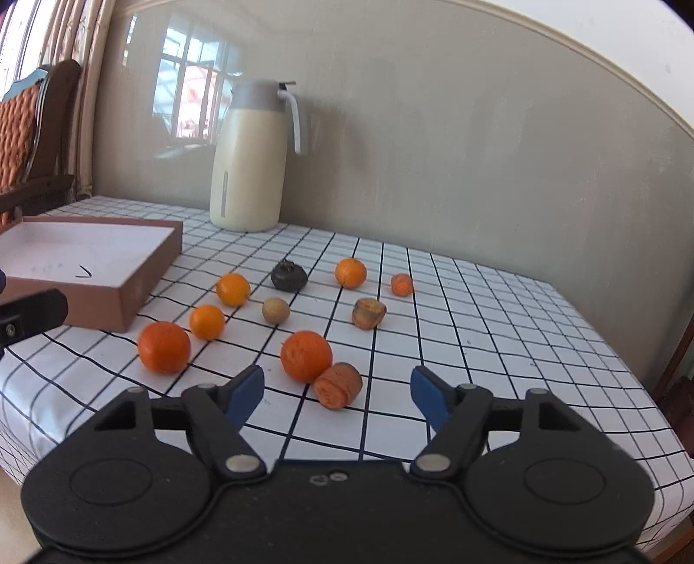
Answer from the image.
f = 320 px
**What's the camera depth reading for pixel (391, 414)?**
22.7 centimeters

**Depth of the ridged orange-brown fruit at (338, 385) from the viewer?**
21.2 centimeters

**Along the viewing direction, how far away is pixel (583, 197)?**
54.0 centimeters

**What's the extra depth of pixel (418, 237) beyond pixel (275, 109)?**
16.5 centimeters

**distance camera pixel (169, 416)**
7.8 centimeters

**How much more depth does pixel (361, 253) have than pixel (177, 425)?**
46.5 centimeters

